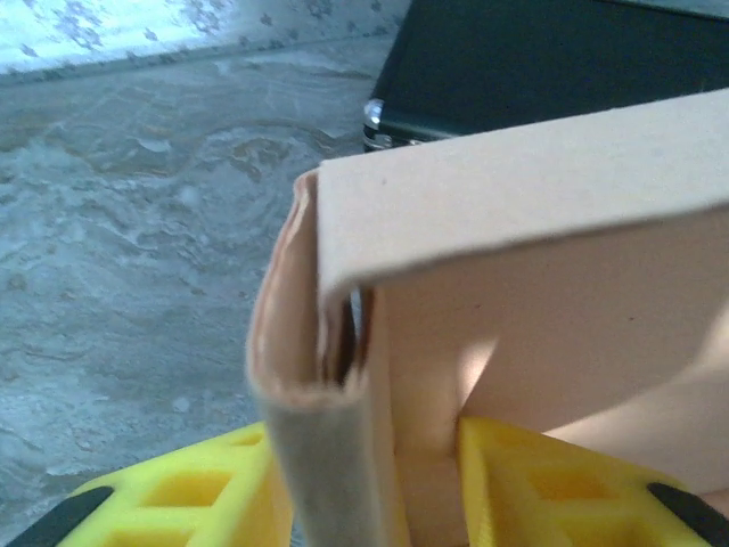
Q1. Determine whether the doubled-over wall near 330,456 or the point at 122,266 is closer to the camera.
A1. The doubled-over wall near 330,456 is nearer.

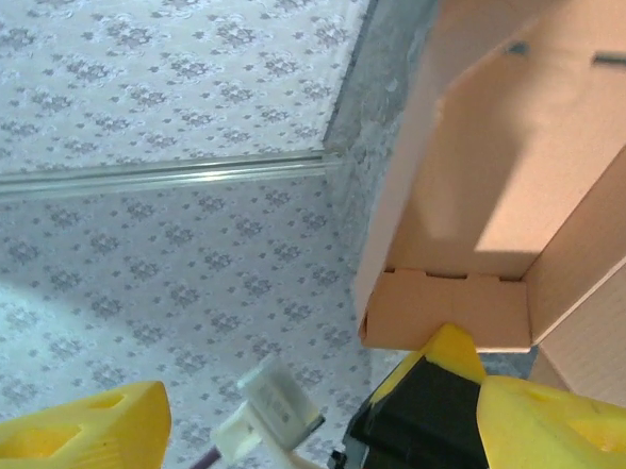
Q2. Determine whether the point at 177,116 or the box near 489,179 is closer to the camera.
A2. The box near 489,179 is nearer.

